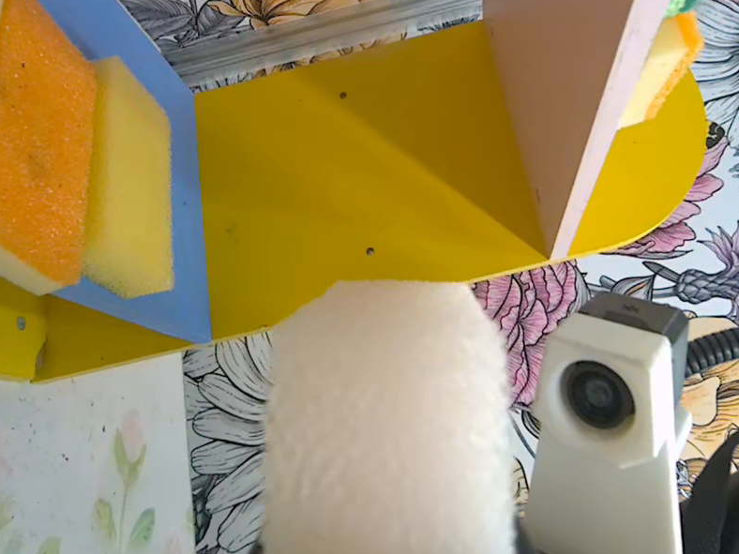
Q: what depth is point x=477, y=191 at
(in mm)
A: 473 mm
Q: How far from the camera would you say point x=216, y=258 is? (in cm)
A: 50.6 cm
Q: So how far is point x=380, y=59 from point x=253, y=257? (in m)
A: 0.184 m
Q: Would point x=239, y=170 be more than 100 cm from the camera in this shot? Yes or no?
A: No
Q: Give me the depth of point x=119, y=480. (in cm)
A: 61.0 cm
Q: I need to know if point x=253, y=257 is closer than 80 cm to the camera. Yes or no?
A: Yes
